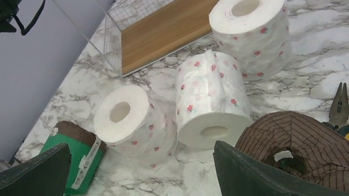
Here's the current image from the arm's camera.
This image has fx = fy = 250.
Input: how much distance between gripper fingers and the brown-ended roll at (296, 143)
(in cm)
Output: Distance is 16.3 cm.
